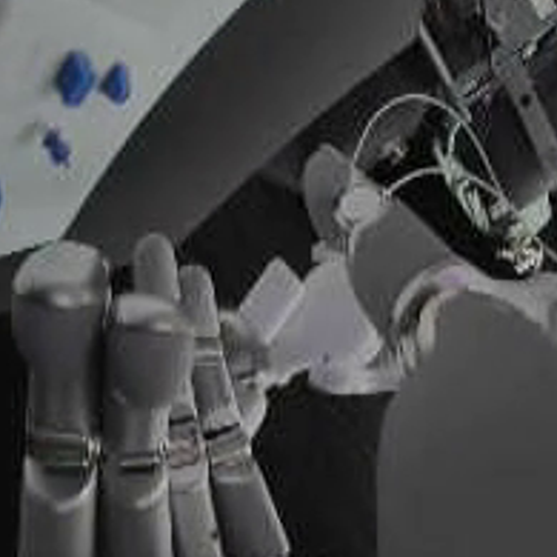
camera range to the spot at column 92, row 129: 28.8 cm
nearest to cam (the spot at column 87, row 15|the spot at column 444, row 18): The spot at column 87, row 15
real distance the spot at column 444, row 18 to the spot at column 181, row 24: 121.9 cm
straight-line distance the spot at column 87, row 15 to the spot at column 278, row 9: 18.8 cm
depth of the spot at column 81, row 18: 18.4 cm
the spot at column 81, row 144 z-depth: 29.2 cm
